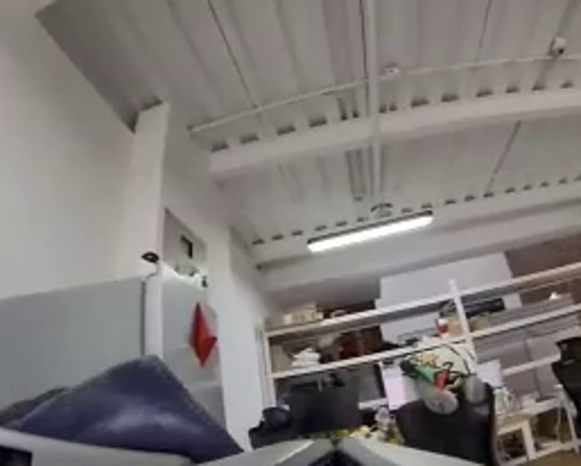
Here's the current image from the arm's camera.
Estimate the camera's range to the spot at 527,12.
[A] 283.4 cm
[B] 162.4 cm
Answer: [B]
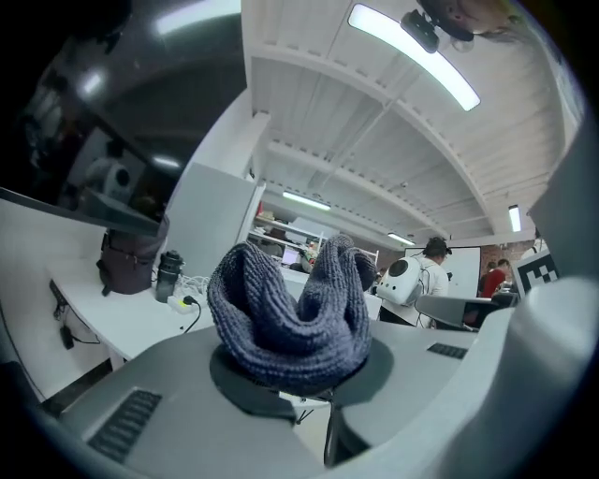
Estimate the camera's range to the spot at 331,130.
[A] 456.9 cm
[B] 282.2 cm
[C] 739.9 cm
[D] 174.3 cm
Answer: [D]
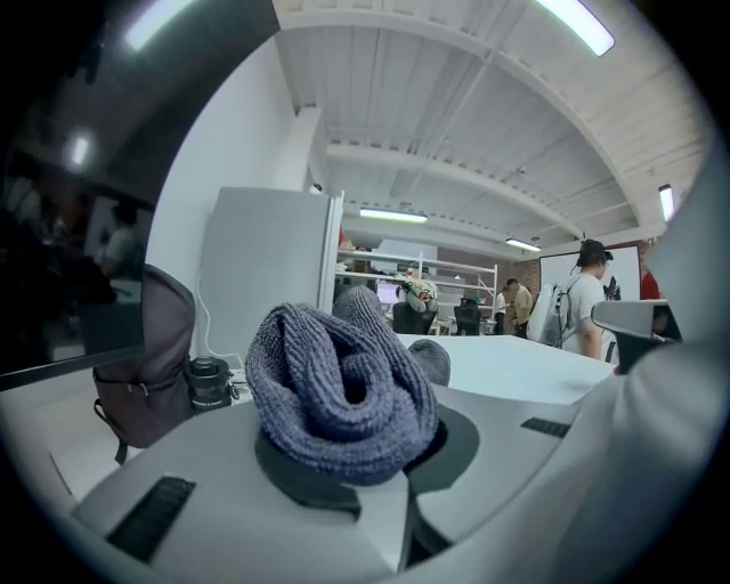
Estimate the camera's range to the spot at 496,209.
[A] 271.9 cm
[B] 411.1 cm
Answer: [A]
